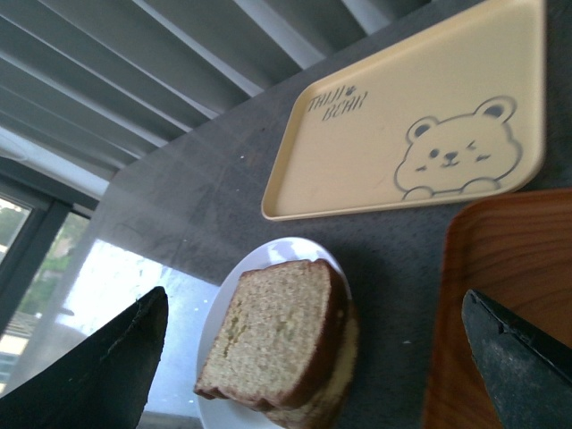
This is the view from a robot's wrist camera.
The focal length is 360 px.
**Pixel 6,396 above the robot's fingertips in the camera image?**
No.

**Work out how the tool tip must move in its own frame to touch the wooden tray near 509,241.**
It's 14.5 cm right, 6.5 cm down and 12.6 cm forward.

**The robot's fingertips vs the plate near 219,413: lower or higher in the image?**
The robot's fingertips are higher in the image.

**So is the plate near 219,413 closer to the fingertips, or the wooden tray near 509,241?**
It's the wooden tray.

